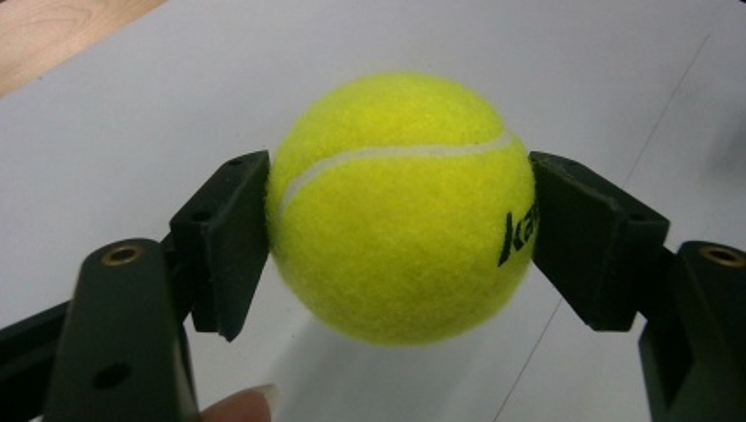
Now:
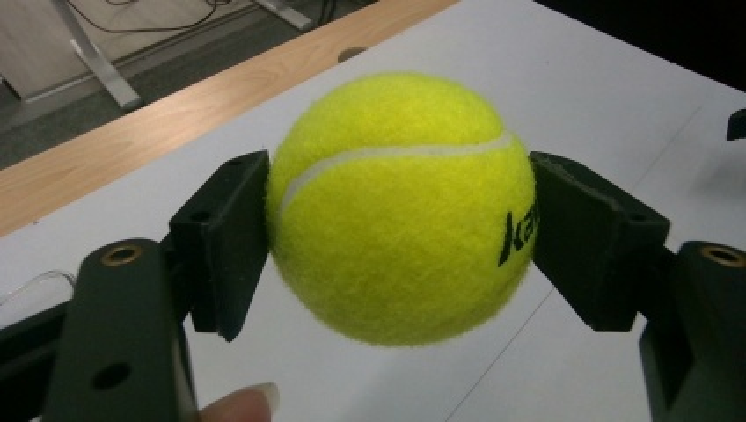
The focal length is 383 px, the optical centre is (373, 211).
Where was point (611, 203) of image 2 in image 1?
on the gripper
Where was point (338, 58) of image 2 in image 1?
out of view
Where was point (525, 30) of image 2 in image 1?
out of view
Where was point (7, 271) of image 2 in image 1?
out of view
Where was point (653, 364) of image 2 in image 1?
on the gripper
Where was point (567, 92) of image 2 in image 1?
[533, 24]
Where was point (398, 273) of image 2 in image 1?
moved
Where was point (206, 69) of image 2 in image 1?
out of view
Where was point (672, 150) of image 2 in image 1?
[677, 108]
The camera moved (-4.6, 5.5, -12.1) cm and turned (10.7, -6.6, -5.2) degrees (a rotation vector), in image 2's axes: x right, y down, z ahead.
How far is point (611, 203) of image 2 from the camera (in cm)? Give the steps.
In image 1: it moves with the camera, so can't triangulate
Depth ≈ 7.7 cm
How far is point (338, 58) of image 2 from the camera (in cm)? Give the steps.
In image 1: out of view, so can't triangulate
Depth ≈ 46.4 cm
